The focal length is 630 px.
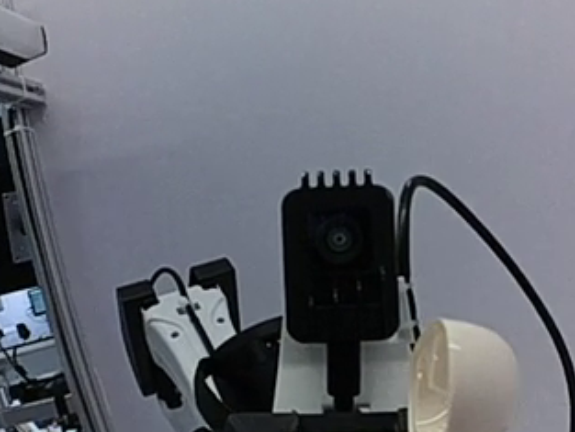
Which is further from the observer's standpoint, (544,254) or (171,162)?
(171,162)

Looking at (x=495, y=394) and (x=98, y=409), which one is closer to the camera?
(x=495, y=394)

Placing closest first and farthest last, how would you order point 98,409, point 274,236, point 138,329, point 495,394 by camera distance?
1. point 495,394
2. point 138,329
3. point 274,236
4. point 98,409

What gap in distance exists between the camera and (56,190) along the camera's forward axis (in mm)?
819

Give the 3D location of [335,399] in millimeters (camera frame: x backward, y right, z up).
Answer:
(-206, 15, -61)

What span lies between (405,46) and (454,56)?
60 millimetres

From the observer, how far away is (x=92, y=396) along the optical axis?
0.802m

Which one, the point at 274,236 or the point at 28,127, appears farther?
the point at 28,127

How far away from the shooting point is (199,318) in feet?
1.474

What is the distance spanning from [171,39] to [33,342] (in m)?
0.518

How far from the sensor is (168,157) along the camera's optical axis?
78.3cm

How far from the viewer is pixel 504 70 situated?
0.694 meters

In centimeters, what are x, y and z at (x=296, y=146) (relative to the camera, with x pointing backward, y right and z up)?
(-74.8, 1.1, 8.2)

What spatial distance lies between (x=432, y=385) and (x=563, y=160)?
649 millimetres

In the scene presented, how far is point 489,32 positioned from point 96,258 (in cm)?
56.8

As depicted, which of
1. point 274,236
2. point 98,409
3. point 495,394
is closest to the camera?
point 495,394

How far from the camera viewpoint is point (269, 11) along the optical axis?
2.471 feet

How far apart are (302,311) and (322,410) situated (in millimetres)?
37

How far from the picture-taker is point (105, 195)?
80.3 centimetres

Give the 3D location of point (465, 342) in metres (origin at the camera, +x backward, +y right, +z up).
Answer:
(-0.104, 0.030, -0.022)

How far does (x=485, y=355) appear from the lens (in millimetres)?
103

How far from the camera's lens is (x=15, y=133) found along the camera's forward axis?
81.1 cm

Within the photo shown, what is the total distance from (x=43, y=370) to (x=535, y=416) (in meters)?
0.735
